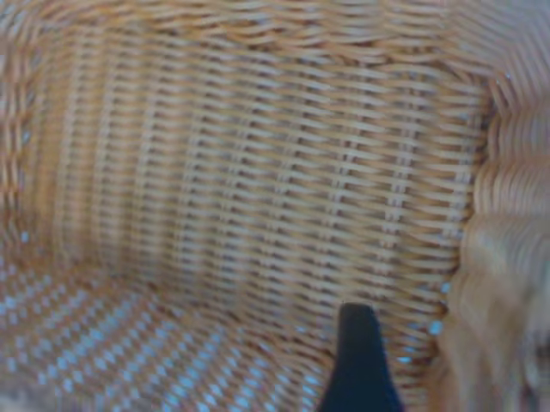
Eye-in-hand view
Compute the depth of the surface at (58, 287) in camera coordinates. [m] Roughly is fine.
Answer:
Its depth is about 0.26 m.
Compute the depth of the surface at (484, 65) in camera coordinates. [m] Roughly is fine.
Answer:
Its depth is about 0.19 m.
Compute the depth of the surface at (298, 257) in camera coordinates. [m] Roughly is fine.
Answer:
Its depth is about 0.23 m.
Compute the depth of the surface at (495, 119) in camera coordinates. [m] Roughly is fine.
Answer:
Its depth is about 0.20 m.
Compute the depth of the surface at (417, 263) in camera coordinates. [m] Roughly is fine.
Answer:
Its depth is about 0.21 m.
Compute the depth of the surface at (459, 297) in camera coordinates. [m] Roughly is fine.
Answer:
Its depth is about 0.19 m.
